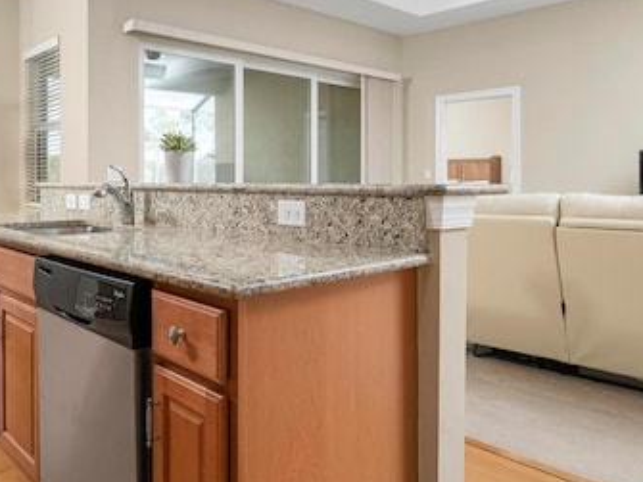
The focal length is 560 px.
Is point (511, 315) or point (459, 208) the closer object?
point (459, 208)

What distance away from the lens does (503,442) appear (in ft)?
8.44

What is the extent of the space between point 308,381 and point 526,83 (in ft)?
19.0

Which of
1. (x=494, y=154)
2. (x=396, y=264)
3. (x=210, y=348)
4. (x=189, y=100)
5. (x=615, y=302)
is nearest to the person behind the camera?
(x=210, y=348)

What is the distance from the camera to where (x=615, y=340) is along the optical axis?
3.09 metres

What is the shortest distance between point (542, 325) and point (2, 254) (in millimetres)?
2752

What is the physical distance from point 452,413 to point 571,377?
2.04 metres

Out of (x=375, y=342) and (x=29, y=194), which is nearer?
(x=375, y=342)

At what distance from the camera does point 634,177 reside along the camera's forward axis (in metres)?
5.72

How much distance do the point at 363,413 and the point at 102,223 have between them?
1903mm

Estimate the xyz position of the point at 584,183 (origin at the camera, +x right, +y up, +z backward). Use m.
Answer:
(2.59, 0.62, -5.95)

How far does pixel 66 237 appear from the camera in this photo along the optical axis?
1.93 meters

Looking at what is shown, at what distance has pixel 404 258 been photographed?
1.46 metres

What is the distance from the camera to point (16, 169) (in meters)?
4.99

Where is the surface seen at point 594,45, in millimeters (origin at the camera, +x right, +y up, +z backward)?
(2682, 1985, -5767)

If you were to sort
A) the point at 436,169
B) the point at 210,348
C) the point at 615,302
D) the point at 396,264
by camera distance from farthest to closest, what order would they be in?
the point at 436,169
the point at 615,302
the point at 396,264
the point at 210,348

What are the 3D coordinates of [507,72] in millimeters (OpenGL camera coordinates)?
(2031, 1905, -6325)

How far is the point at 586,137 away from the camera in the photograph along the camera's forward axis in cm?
591

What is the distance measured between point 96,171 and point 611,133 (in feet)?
16.0

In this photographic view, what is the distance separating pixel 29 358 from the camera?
5.95 feet

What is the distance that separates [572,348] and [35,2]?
4989 millimetres

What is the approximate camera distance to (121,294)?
4.32 ft

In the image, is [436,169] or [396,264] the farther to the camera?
[436,169]
